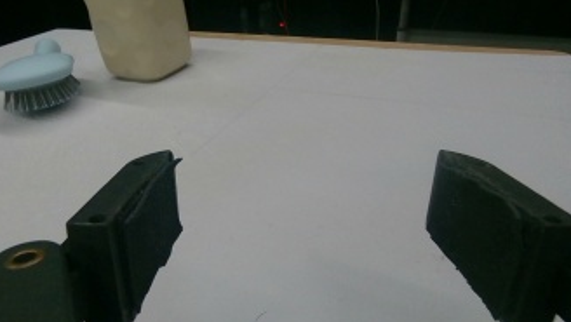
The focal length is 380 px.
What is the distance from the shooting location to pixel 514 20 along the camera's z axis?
1.424m

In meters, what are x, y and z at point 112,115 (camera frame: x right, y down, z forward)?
(-0.158, -0.041, 0.339)

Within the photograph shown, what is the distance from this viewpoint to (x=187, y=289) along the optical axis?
0.171 metres

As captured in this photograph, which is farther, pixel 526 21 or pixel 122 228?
pixel 526 21

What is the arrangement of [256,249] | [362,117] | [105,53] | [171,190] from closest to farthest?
[171,190]
[256,249]
[362,117]
[105,53]

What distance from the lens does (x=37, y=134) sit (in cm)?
31.4

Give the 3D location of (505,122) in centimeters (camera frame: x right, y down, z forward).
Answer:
(16.5, -2.9, 28.8)

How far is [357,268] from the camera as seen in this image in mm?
178

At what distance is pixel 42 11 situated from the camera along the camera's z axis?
1171 mm

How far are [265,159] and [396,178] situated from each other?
87 mm

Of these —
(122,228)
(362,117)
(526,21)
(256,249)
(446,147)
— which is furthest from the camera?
(526,21)

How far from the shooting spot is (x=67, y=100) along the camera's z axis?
1.158 ft

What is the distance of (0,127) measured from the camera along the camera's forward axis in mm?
331

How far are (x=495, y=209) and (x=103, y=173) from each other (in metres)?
0.246

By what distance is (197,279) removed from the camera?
6.94 inches

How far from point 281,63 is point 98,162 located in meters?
0.237

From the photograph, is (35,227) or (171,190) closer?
(171,190)

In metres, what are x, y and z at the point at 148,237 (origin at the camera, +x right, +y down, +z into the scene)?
(-0.029, 0.016, 0.078)

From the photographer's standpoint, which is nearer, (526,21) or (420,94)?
(420,94)

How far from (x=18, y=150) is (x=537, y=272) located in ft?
1.128

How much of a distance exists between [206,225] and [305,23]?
1787 millimetres

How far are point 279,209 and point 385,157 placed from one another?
86 mm

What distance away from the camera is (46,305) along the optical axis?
2.02 inches
